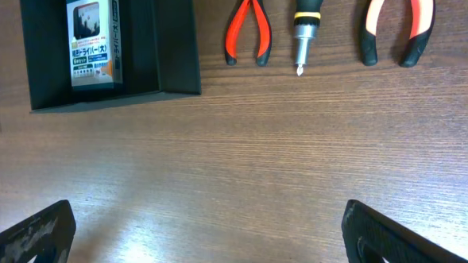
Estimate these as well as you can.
left or right from the jaws to the pliers near column 369, row 56: Right
wrist cam up-down from the gripper's centerline to the box near column 156, row 15: Up 59 mm
distance from camera to the box near column 156, row 15: 246 mm
the pliers near column 369, row 56 along-axis offset from the gripper tips: 167 mm
lateral move to align with the box near column 156, row 15: Left 54 mm
